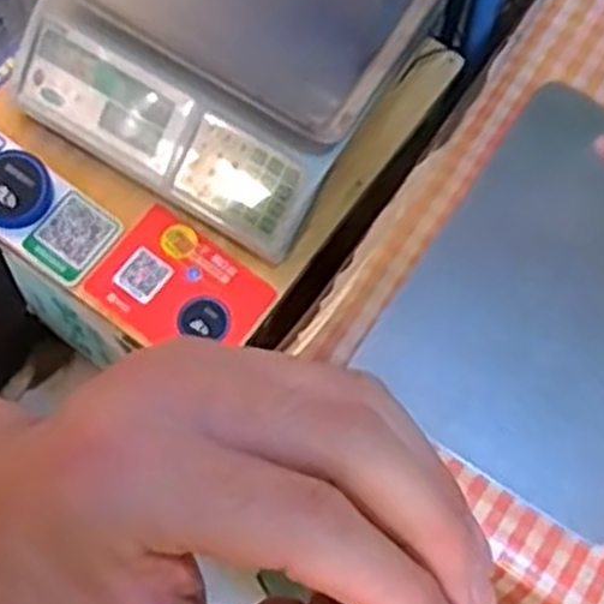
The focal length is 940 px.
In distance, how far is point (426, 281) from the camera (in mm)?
788

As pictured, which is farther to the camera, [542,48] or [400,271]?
[542,48]

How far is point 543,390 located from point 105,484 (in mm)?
626

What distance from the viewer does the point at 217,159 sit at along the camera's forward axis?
93.4cm

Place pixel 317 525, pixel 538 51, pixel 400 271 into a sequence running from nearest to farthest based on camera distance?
pixel 317 525, pixel 400 271, pixel 538 51

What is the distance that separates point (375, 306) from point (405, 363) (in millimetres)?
53

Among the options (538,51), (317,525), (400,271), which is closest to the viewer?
(317,525)

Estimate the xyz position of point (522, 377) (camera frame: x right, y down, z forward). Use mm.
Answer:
(178, 62, 772)

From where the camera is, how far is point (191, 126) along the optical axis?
935mm

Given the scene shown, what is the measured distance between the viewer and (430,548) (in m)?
0.20

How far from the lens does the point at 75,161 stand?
997 mm

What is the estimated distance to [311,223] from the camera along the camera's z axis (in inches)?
38.67

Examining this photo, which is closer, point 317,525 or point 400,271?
point 317,525

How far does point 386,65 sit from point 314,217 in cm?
17.2

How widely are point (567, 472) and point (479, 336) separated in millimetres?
127

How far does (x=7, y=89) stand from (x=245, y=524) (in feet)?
2.97

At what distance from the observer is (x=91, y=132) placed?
0.98 meters

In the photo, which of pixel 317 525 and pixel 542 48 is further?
pixel 542 48

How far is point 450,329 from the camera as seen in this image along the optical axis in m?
0.78

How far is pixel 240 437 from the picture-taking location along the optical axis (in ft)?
0.66

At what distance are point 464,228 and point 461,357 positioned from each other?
0.11 m

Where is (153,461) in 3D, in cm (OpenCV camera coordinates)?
(-3.0, 3.3, 18.9)

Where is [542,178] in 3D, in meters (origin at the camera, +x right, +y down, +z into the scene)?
(0.208, -0.107, 0.840)
